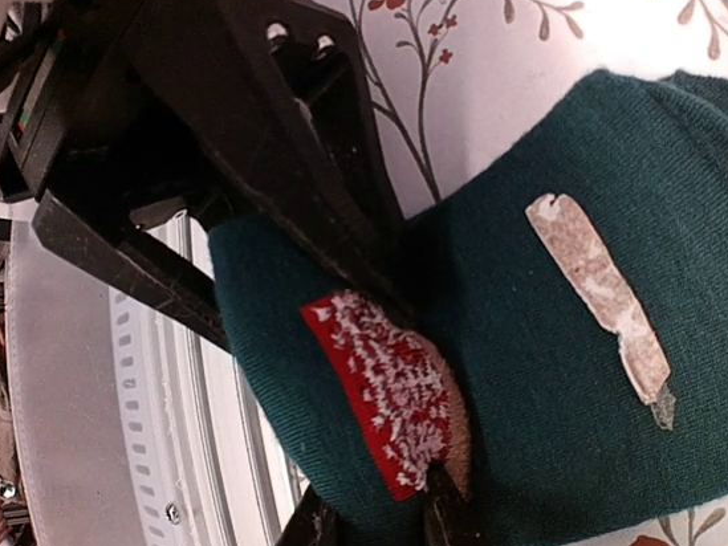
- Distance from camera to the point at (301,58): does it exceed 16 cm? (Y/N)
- N
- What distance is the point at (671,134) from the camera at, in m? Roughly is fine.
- about 0.07 m
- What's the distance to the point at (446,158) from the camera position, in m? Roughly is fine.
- about 0.11 m
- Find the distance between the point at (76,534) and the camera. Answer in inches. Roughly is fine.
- about 11 in
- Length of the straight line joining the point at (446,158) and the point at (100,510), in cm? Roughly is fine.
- about 30 cm
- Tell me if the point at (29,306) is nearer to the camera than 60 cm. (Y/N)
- Y
